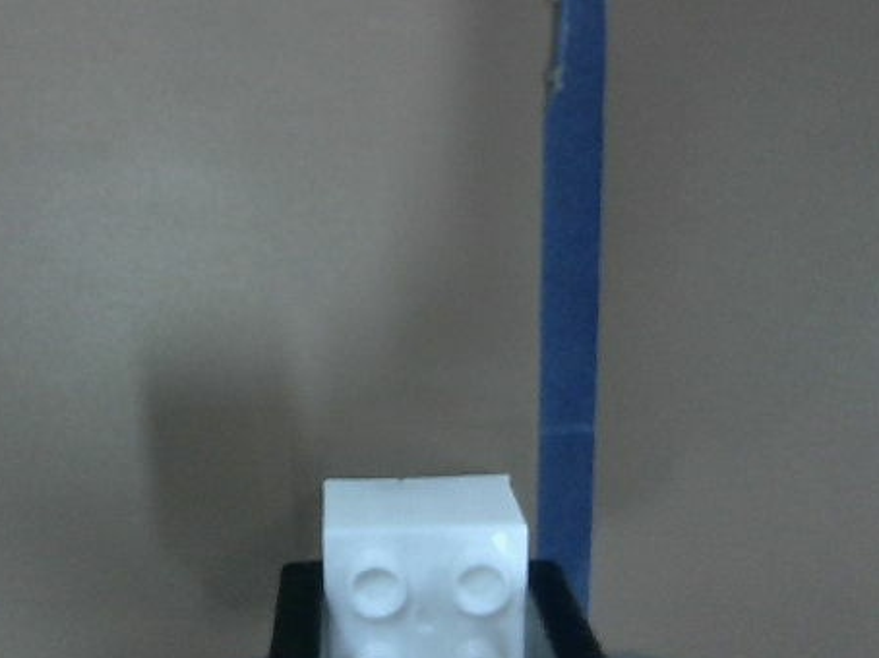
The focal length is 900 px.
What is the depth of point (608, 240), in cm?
15.4
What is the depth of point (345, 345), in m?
0.156
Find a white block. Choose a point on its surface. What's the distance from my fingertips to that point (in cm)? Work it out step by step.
Where the fingertips would meet: pixel (419, 617), depth ≈ 16.0 cm
White block: pixel (424, 554), depth ≈ 14.3 cm
Forward = object depth − fingertip depth = 14.3 − 16.0 = -1.7 cm
Right of the fingertips ≈ 0.0 cm
Down from the fingertips ≈ -1.6 cm
Distance = √(forward² + right² + down²) = √((-1.7)² + 0.0² + (-1.6)²) = 2.3 cm
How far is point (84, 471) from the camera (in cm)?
16.0
